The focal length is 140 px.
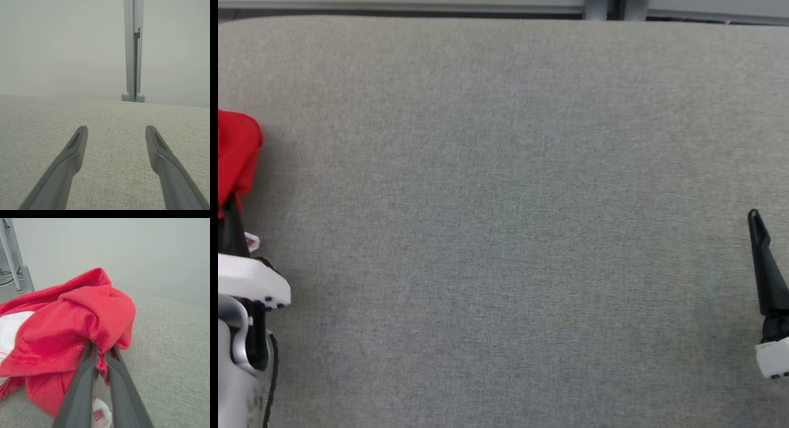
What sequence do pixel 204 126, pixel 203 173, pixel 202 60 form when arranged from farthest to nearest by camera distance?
pixel 202 60, pixel 204 126, pixel 203 173

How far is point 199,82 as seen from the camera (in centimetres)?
56.6

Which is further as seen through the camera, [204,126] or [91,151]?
[204,126]

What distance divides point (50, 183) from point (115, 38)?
62.0 cm

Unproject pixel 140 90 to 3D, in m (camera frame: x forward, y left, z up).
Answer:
(0.675, -0.165, 0.068)

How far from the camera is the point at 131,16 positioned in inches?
21.48

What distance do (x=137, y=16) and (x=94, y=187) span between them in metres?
0.573

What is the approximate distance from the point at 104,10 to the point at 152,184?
602mm

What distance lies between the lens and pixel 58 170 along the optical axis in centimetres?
6.8

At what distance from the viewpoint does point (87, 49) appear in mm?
659

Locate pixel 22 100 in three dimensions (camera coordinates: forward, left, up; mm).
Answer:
(451, 252, 14)

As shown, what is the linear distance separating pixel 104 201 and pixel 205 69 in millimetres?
593

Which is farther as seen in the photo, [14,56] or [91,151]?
[14,56]

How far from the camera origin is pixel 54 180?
0.063 m

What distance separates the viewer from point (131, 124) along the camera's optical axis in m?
0.272

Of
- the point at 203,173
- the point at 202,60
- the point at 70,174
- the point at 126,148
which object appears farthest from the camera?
the point at 202,60

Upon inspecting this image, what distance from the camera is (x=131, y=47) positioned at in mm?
599

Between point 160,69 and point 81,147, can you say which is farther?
point 160,69

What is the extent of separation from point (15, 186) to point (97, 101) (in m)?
0.253

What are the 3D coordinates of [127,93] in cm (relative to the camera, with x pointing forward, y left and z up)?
(70.5, -10.7, 5.4)

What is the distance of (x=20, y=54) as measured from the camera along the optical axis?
2.593 ft

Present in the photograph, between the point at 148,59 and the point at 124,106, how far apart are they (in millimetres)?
332

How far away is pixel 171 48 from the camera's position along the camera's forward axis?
0.541 metres
